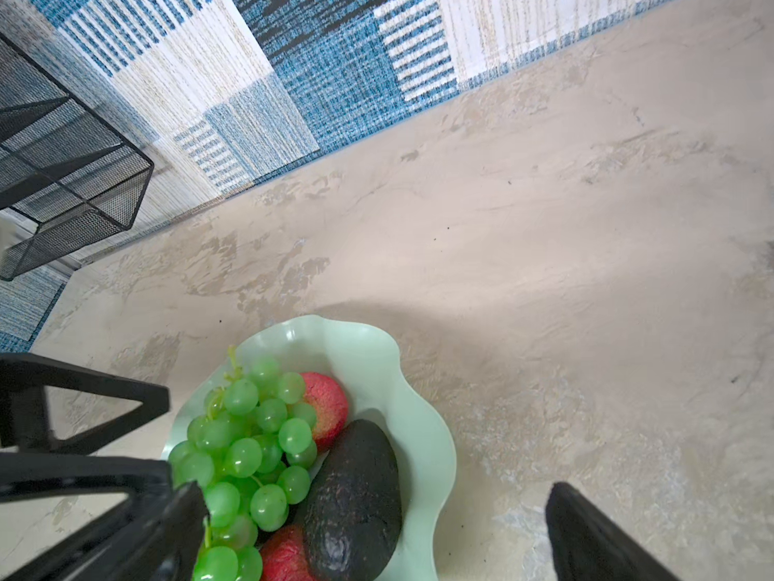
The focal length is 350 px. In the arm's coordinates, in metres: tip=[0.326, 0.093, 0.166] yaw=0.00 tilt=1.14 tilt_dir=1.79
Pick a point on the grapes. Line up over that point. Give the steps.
Grapes: pixel (244, 458)
Where the gripper would land: (485, 543)
Gap right in the image ≈ -0.113 m
Gap up in the image ≈ 0.038 m
Image right, in the arm's axes = (cos(yaw), sin(yaw)) = (cos(0.00), sin(0.00)) = (1.000, 0.000)
Image up, in the arm's axes = (-sin(yaw), cos(yaw)) = (0.000, 1.000)
Move = gap right × image right + gap up × image up = -0.113 × (1.000, 0.000) + 0.038 × (0.000, 1.000) = (-0.113, 0.038) m
Target = tip + move = (0.326, 0.093) + (-0.113, 0.038) = (0.213, 0.131) m
Distance to move = √((-0.113)² + 0.038²) = 0.119 m
Already lined up (within 0.02 m)? 0.119 ≥ 0.02, so no
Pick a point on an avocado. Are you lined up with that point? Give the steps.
Avocado: pixel (351, 513)
Where the gripper would land: (485, 543)
Gap right in the image ≈ -0.057 m
Gap up in the image ≈ 0.012 m
Image right, in the arm's axes = (cos(yaw), sin(yaw)) = (cos(0.00), sin(0.00)) = (1.000, 0.000)
Image up, in the arm's axes = (-sin(yaw), cos(yaw)) = (0.000, 1.000)
Move = gap right × image right + gap up × image up = -0.057 × (1.000, 0.000) + 0.012 × (0.000, 1.000) = (-0.057, 0.012) m
Target = tip + move = (0.326, 0.093) + (-0.057, 0.012) = (0.269, 0.105) m
Distance to move = √((-0.057)² + 0.012²) = 0.058 m
Lined up (within 0.02 m)? 0.058 ≥ 0.02, so no
